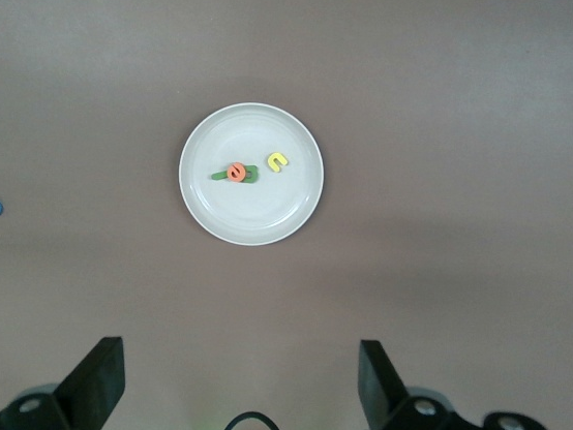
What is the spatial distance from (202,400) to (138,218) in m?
0.315

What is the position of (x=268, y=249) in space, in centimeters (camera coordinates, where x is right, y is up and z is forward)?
(-2.7, -5.1, 59.5)

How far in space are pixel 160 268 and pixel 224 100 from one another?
26.8cm

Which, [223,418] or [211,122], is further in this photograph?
[223,418]

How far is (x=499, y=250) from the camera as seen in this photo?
0.600 metres

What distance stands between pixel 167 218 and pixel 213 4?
0.304 meters

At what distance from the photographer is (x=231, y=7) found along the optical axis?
0.518 m

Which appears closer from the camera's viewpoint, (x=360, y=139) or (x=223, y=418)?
(x=360, y=139)

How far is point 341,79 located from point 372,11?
94 millimetres

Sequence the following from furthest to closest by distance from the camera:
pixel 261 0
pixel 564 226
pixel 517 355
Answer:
1. pixel 517 355
2. pixel 564 226
3. pixel 261 0

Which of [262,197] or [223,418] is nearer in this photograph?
[262,197]

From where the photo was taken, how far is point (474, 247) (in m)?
0.598

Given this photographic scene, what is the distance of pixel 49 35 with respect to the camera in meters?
0.522

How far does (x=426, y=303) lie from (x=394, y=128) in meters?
0.267

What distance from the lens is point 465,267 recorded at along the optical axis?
60.5 cm

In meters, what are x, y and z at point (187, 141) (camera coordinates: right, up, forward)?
(-0.134, 0.100, 0.533)

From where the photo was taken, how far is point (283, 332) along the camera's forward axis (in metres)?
0.625

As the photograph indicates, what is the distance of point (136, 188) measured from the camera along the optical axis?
575mm

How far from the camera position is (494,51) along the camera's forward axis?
54.0 centimetres

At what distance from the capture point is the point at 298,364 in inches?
25.10

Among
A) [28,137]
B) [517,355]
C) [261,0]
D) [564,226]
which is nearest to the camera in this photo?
[261,0]

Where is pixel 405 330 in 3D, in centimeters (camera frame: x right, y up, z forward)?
(18.3, -17.7, 62.6)

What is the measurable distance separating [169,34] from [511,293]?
62.0 cm
